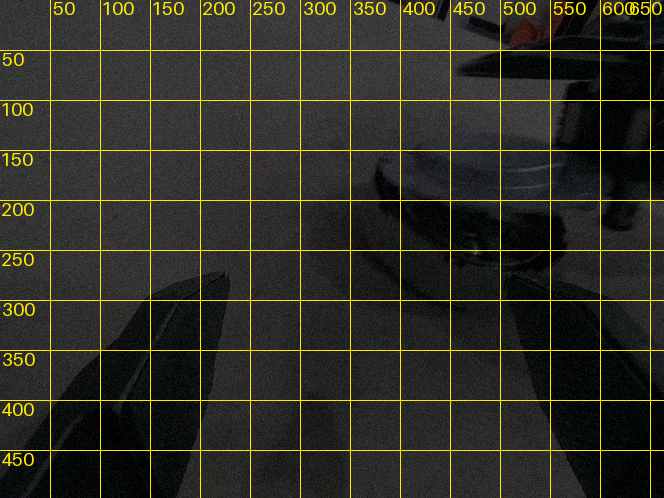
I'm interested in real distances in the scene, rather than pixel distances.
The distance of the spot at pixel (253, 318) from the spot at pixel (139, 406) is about 8.6 cm.
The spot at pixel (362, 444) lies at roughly 12.2 cm from the camera.
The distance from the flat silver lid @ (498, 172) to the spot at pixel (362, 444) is 10.5 cm.
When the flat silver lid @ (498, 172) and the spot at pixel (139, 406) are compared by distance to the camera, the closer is the spot at pixel (139, 406).
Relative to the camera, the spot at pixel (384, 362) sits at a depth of 14.4 cm.
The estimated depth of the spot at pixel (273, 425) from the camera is 12.0 cm.
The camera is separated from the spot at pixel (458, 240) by 15.5 cm.
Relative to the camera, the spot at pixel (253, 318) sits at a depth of 14.6 cm.
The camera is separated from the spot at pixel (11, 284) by 13.6 cm.
